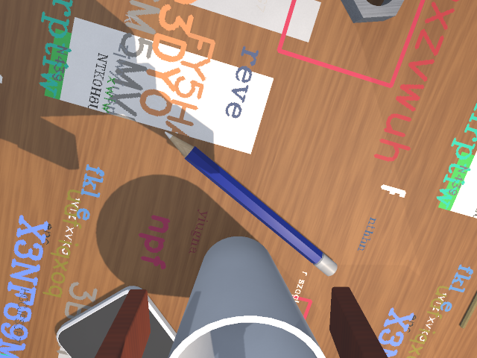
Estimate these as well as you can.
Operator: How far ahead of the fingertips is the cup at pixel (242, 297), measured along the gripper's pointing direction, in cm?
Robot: 2.7
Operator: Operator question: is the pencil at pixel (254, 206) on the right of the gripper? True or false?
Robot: True
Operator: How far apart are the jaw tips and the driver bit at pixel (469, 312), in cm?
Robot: 22.6
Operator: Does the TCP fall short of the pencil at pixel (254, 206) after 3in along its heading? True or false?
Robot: True
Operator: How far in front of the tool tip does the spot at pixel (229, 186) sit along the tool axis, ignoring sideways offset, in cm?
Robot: 10.9
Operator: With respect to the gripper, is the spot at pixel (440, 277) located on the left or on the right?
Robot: right
